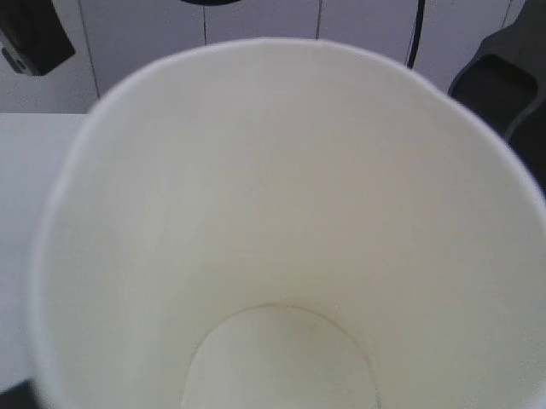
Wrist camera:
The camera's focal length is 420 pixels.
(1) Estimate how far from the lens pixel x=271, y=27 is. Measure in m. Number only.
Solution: 1.55
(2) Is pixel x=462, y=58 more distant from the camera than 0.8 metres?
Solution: yes
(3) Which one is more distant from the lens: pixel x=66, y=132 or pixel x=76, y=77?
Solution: pixel x=76, y=77
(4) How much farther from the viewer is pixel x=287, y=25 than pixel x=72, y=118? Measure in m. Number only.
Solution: 0.93
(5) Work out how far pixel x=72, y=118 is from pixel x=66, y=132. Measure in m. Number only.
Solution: 0.04
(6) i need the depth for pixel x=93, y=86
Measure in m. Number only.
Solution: 1.54
